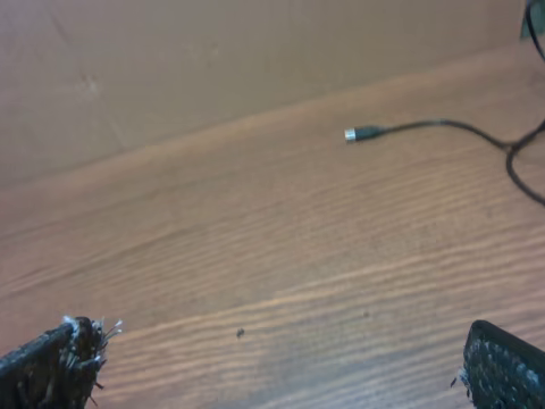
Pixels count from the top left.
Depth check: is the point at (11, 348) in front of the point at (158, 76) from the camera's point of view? Yes.
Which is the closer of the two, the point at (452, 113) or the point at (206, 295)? The point at (206, 295).
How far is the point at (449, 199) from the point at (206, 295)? 23 cm.
